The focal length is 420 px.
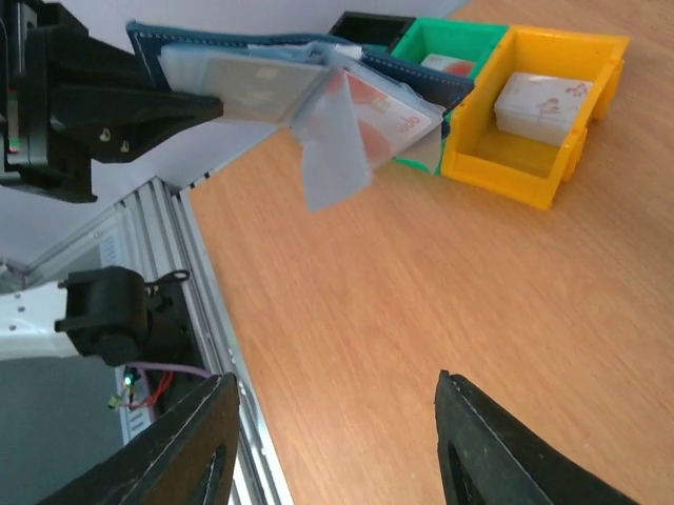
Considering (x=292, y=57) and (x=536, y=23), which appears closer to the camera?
(x=292, y=57)

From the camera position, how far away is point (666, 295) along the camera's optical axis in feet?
1.167

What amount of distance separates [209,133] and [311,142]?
0.506m

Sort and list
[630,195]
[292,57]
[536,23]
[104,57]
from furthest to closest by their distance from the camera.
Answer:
1. [536,23]
2. [630,195]
3. [104,57]
4. [292,57]

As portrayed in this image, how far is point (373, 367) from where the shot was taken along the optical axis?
42.0cm

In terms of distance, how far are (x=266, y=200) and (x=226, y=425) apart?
510 millimetres

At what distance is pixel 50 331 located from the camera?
0.376 m

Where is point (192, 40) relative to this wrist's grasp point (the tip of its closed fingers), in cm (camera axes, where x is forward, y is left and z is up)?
(7.8, 6.1, 12.2)

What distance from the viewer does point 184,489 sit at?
0.070m

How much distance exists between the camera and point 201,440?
0.242 ft

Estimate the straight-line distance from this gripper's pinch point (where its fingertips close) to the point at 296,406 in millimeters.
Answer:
361

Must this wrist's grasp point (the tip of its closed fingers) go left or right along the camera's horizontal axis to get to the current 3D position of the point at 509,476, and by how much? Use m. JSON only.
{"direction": "right", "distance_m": 0.025}

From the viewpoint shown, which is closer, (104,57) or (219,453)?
(219,453)

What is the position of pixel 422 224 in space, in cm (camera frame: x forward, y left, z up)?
(47.5, -10.2, 2.9)

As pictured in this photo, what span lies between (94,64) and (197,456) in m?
0.207

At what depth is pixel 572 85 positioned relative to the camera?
1.431ft

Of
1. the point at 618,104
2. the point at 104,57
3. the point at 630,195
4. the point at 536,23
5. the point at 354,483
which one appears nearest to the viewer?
the point at 104,57

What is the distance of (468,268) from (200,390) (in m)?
0.388

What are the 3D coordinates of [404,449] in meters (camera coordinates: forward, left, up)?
(0.374, -0.064, -0.182)

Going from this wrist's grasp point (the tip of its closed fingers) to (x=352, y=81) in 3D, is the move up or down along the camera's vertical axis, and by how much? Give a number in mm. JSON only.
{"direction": "up", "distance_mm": 112}

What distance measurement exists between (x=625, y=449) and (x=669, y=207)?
226 millimetres

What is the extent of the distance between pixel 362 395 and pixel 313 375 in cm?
5.9

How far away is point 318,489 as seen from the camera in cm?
38.5

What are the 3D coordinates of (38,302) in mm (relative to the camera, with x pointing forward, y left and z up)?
(388, 280, -50)

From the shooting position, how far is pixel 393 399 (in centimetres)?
39.8

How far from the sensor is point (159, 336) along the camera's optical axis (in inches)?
18.33

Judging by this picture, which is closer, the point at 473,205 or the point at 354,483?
the point at 354,483
